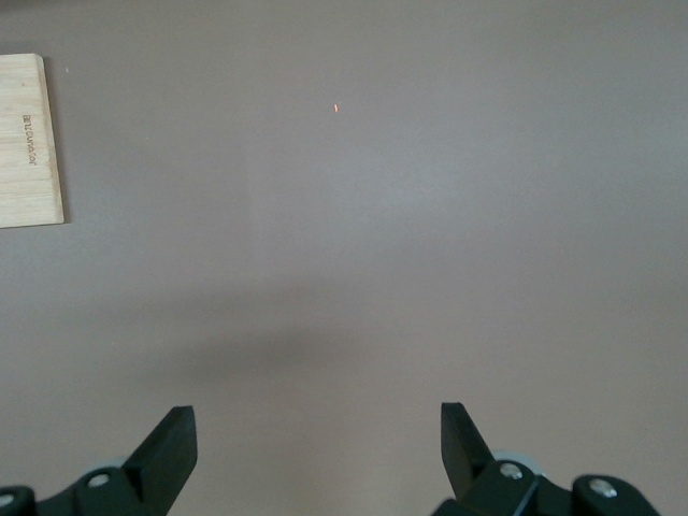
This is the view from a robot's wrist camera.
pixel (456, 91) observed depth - 61.0 cm
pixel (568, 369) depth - 64.6 cm
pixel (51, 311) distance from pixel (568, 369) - 80.4 cm
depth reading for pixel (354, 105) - 61.0 cm
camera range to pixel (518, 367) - 64.5 cm
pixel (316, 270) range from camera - 63.0 cm
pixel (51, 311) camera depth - 63.1 cm
